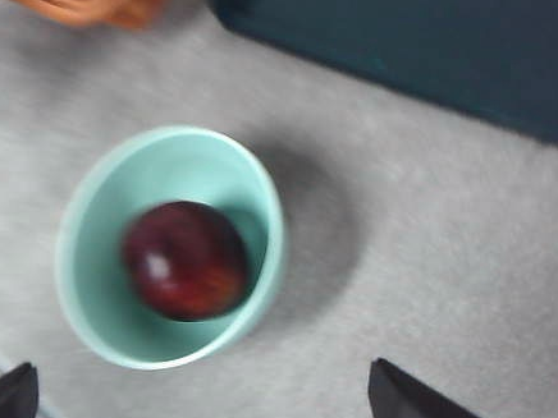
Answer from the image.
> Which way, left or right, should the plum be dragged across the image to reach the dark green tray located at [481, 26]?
right
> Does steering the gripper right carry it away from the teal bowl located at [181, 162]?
yes
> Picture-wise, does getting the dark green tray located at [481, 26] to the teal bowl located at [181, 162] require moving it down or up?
down
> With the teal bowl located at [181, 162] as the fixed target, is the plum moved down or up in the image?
up
